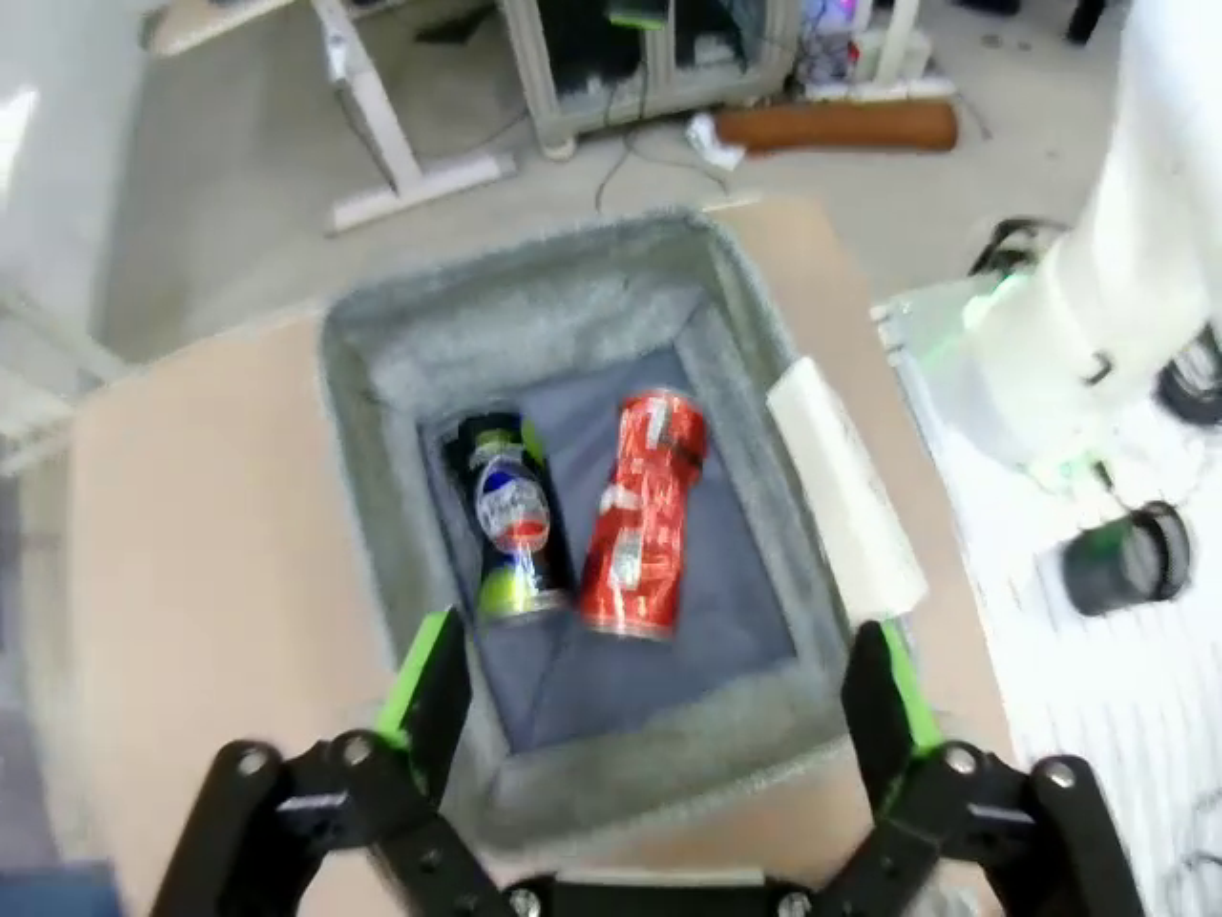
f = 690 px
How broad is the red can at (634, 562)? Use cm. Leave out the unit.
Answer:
4.4
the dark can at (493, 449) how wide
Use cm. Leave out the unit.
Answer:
4.6
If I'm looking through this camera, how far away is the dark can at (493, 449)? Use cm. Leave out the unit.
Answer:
35.3
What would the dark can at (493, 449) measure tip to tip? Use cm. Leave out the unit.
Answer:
10.8
